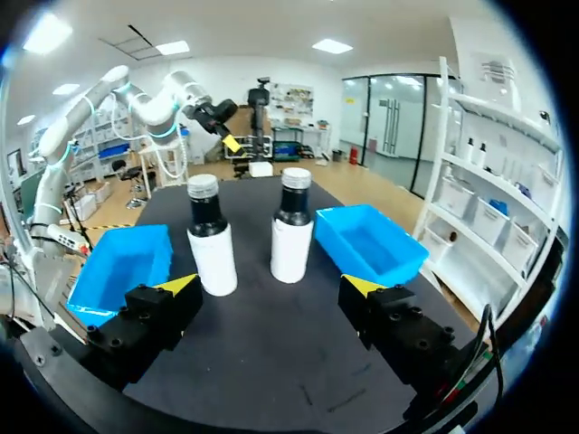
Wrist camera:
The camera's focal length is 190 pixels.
### From the camera's point of view, is the point at (286, 158) more than 790 cm away? Write 1 for yes and 0 for no.
0

### which one closer to camera, the point at (349, 104) or the point at (216, 123)?
point at (216, 123)

### Which is closer: the point at (162, 265), the point at (174, 248)?
point at (162, 265)

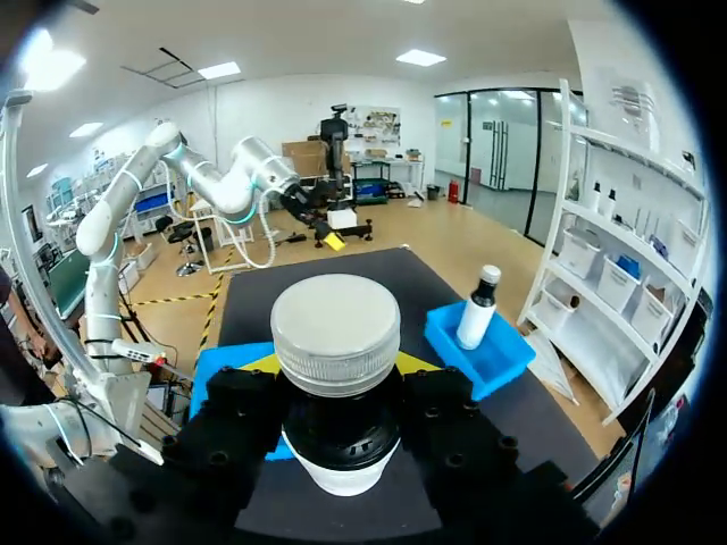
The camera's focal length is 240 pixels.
### From the camera's point of view, is the point at (411, 277) more than 30 cm away? Write 1 for yes and 0 for no.
1

### which one closer to camera, the point at (333, 160) or the point at (401, 271)?
point at (401, 271)

### Which is closer: the point at (294, 242), the point at (403, 195)?
point at (294, 242)

